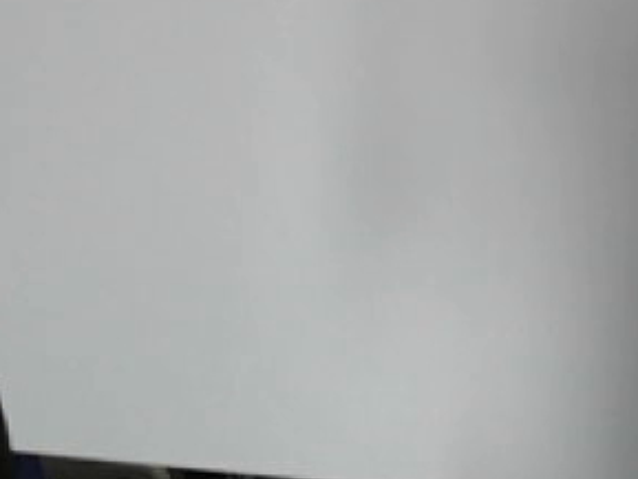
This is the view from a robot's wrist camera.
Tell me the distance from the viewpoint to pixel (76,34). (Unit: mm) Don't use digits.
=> three hundred forty-eight millimetres
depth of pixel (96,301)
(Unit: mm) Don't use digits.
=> three hundred sixty millimetres
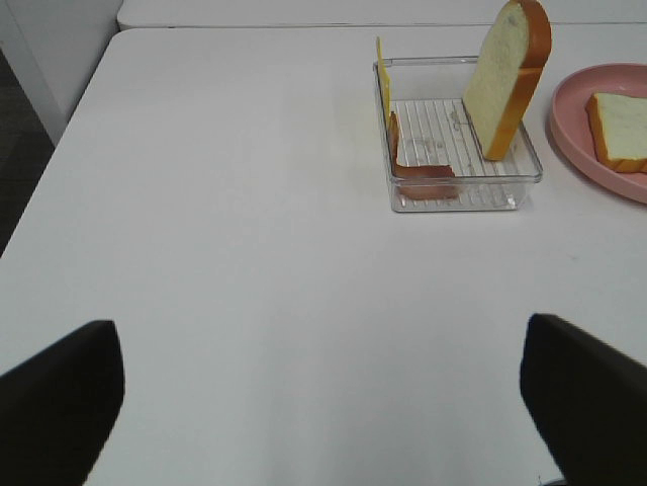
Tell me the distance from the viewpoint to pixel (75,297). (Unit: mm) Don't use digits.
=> four hundred nine millimetres
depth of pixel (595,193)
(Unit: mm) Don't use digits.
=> four hundred eighty-five millimetres
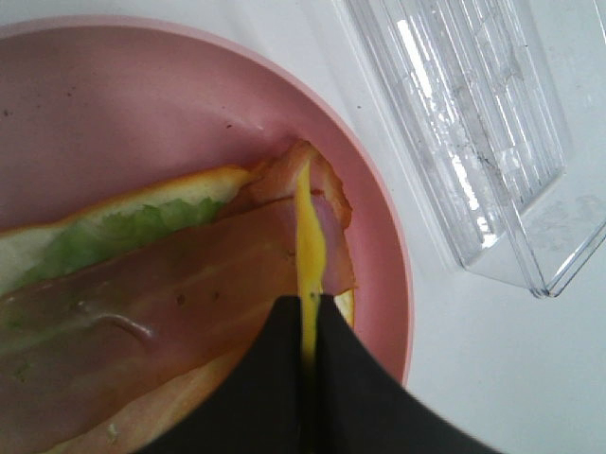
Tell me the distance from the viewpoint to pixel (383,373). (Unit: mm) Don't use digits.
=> eighty-two millimetres
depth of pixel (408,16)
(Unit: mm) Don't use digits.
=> two hundred forty-three millimetres
